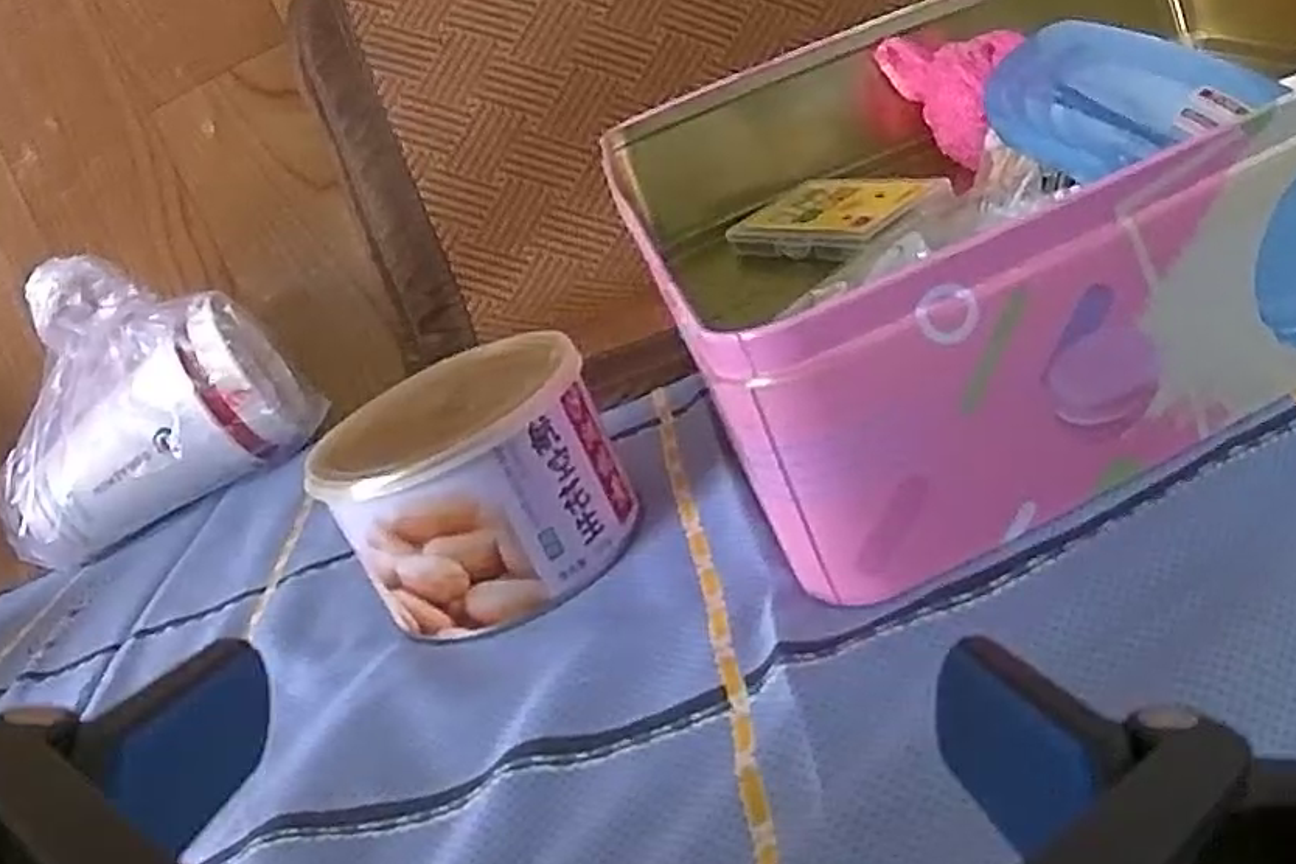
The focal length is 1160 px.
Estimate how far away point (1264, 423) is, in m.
0.237
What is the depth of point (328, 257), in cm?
62.1
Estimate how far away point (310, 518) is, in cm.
46.5
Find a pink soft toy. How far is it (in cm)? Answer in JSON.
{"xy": [940, 80], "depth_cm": 47.1}
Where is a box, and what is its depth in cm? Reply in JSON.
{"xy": [906, 423], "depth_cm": 23.6}
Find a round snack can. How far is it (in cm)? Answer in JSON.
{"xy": [474, 485], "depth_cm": 29.7}
